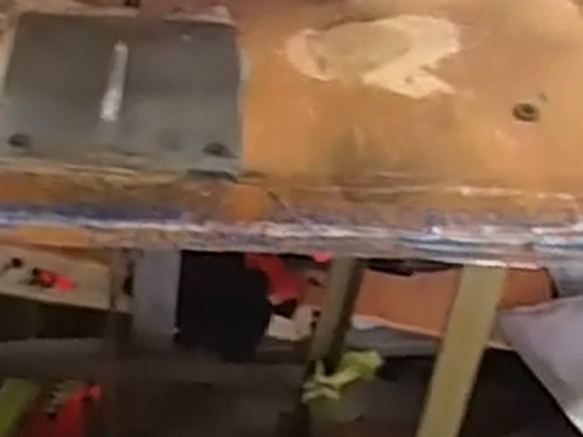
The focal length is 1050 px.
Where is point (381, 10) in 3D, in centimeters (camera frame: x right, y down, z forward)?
(5.3, -12.5, 63.4)

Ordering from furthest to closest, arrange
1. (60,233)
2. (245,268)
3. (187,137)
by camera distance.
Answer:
(245,268) > (187,137) > (60,233)

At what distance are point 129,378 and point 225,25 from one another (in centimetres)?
70.8

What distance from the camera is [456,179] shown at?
0.53 meters

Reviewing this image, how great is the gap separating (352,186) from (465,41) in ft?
0.50

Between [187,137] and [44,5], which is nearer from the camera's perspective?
[187,137]

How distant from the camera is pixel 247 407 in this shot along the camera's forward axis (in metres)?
1.23

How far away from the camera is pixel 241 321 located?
1.21m

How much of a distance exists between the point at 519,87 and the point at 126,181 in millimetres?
230

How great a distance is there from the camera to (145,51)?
57.4cm

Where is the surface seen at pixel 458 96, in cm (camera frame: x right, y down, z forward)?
(9.0, -6.6, 58.1)

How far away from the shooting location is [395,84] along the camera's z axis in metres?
0.58

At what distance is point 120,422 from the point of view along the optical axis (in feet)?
4.03

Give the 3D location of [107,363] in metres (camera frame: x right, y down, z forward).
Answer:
(-0.216, 0.171, 1.222)

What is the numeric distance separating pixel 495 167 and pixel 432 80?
0.249 ft

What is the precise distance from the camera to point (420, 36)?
616 mm

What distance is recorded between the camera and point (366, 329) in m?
1.22

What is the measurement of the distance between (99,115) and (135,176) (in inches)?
2.02

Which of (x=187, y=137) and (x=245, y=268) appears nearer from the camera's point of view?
(x=187, y=137)

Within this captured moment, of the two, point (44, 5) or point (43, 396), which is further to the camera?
point (43, 396)

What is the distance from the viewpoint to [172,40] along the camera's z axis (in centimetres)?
58.3

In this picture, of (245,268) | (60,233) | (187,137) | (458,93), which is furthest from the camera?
(245,268)

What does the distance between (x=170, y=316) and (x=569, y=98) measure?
65.5 centimetres
